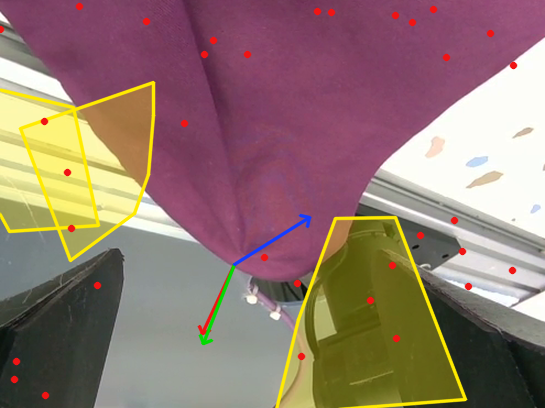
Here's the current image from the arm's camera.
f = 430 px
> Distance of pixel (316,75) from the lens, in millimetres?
214
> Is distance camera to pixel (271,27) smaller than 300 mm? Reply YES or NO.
YES
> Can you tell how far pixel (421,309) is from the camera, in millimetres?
109
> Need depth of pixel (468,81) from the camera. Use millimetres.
237
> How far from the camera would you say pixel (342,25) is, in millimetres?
196
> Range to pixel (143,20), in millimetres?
171
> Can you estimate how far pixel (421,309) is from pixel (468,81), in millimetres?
172
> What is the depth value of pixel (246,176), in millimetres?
250
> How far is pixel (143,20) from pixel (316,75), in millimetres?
86
